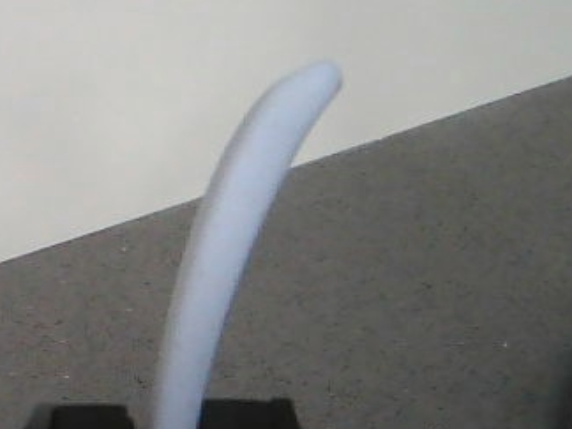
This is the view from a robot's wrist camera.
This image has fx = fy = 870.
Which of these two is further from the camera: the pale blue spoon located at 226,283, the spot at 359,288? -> It's the spot at 359,288.
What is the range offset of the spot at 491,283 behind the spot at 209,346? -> Around 0.479 m deeper.
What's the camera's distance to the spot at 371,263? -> Depth: 0.617 m.
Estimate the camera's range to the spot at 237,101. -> Roughly 0.680 m from the viewpoint.
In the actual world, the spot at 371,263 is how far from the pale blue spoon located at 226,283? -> Approximately 0.512 m.
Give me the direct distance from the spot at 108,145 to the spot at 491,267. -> Straight line: 0.291 m.
